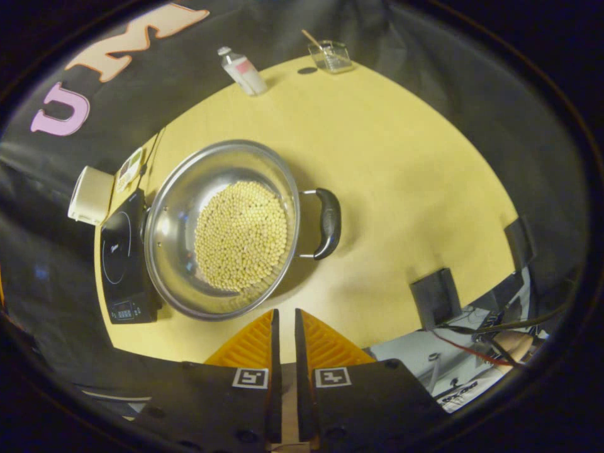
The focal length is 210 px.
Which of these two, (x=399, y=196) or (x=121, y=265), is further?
(x=121, y=265)

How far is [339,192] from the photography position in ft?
0.912

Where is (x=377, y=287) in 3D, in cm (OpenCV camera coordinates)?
(9.6, 8.5, 22.8)

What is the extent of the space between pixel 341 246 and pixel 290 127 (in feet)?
0.872

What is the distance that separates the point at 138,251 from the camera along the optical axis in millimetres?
302

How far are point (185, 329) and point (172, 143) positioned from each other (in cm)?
55.7

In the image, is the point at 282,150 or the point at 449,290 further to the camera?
the point at 282,150

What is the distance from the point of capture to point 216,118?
16.68 inches

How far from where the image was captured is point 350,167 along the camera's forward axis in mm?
285

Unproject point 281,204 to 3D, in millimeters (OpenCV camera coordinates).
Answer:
(-30, -36, 294)

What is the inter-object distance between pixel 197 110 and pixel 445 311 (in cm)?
79.1

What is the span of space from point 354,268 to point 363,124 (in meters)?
0.271

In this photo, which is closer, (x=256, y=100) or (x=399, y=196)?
(x=399, y=196)

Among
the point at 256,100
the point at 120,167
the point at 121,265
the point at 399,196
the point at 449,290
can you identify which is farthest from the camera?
the point at 120,167

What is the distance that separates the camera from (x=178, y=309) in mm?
214

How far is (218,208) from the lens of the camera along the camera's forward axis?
0.322 meters

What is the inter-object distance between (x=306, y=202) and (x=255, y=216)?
3.20 inches

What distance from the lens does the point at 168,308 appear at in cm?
30.6

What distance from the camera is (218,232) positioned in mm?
312

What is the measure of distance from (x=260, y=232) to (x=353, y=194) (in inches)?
5.81

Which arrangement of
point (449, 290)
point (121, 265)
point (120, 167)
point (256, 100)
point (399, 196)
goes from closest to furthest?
point (449, 290)
point (399, 196)
point (121, 265)
point (256, 100)
point (120, 167)

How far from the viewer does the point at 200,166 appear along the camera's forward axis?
284 millimetres

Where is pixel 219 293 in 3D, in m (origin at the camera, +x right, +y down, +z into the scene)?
(-0.124, 0.116, 0.273)
